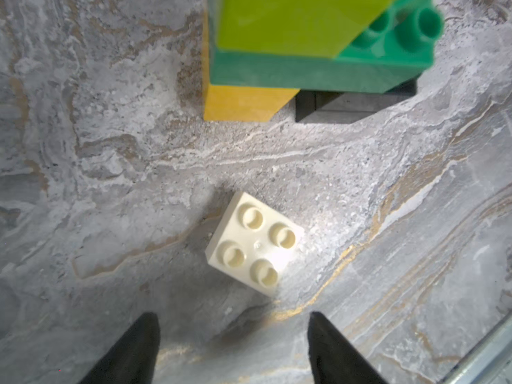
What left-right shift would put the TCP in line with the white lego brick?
Right: 7 mm
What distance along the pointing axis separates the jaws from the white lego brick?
15 mm
